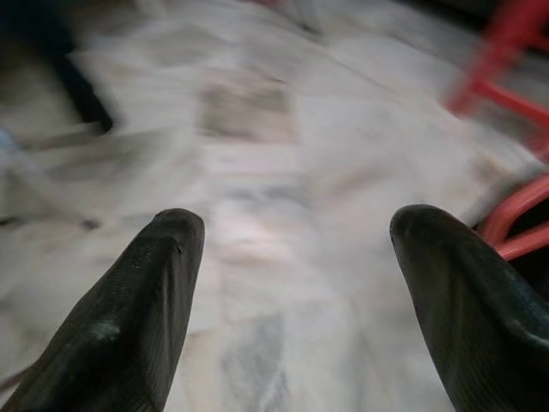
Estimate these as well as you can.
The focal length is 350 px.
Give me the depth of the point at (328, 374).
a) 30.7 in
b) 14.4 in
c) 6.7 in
a
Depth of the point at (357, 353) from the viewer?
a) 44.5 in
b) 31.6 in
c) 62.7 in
b
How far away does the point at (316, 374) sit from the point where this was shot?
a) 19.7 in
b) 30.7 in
b
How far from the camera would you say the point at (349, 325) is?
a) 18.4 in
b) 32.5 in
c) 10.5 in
b
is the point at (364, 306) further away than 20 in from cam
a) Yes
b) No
a
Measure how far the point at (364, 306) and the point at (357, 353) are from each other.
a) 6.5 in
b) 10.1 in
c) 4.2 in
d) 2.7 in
c
